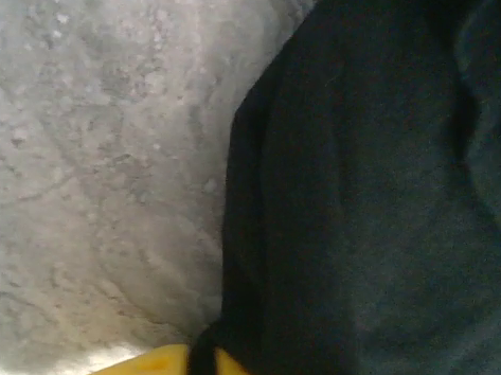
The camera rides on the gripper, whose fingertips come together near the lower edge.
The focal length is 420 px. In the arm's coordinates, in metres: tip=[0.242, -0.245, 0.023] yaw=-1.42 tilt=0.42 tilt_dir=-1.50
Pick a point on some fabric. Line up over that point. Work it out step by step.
Fabric: pixel (374, 225)
Going straight down, the gripper lands at: (180, 331)
Offset right in the picture ≈ 0.050 m
Offset up in the picture ≈ 0.022 m
Picture right, in the arm's axes = (cos(yaw), sin(yaw)) = (cos(-1.42), sin(-1.42)) = (0.150, -0.989)
Picture up, in the arm's axes = (-sin(yaw), cos(yaw)) = (0.989, 0.150)
Move = offset right × picture right + offset up × picture up = 0.050 × (0.150, -0.989) + 0.022 × (0.989, 0.150) = (0.029, -0.046) m
New position = tip + move = (0.242, -0.245) + (0.029, -0.046) = (0.271, -0.291) m
Distance to move = √(0.029² + (-0.046)²) = 0.054 m
Already lined up (within 0.02 m)? 0.054 ≥ 0.02, so no
